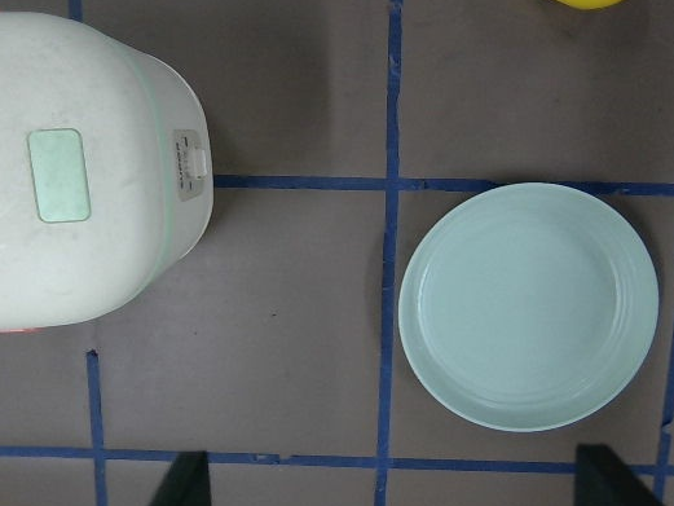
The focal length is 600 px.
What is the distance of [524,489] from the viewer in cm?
51.9

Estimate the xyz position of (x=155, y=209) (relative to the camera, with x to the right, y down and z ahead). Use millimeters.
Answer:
(-95, -23, 317)

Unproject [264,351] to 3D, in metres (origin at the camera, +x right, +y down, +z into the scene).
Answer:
(-0.060, 0.082, 0.504)

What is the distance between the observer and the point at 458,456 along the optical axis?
516mm

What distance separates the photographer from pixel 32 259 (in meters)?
0.30

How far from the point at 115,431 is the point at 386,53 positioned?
38.9 centimetres

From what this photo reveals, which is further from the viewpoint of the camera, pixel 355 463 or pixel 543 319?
pixel 355 463

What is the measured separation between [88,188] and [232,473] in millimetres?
323

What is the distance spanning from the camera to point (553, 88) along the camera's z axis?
17.77 inches

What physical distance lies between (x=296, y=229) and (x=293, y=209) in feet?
0.06

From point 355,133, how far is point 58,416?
1.147 ft

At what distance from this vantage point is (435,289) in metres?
0.47

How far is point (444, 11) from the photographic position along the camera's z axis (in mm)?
443

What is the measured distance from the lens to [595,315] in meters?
0.48

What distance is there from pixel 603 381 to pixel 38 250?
16.55 inches

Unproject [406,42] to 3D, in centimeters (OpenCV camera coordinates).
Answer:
(5.3, -16.0, 44.9)

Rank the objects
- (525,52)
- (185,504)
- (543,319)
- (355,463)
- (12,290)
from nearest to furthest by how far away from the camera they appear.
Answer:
(185,504) → (12,290) → (525,52) → (543,319) → (355,463)

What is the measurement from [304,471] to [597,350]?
10.52 inches

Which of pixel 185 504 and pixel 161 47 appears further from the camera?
pixel 161 47

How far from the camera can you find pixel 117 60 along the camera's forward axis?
30.1cm

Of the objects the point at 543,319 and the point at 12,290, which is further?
the point at 543,319

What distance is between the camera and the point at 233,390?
20.14 inches

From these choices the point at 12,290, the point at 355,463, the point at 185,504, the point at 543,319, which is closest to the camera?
the point at 185,504
